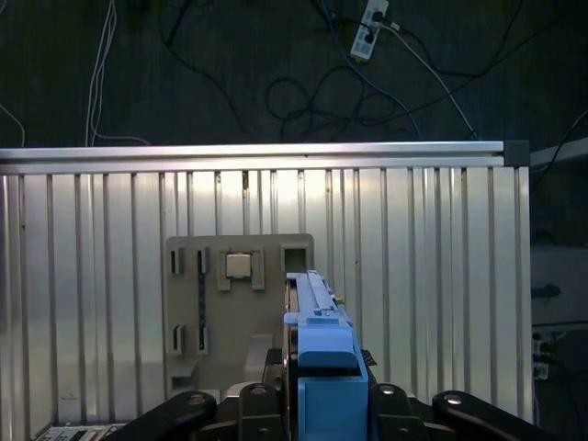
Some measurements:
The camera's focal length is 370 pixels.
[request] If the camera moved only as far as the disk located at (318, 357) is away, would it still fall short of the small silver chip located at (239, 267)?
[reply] yes
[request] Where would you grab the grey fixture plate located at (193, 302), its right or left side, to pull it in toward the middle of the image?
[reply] right
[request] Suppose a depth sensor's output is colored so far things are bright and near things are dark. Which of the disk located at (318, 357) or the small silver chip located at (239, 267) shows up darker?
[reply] the disk
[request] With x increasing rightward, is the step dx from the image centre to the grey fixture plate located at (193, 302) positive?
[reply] no
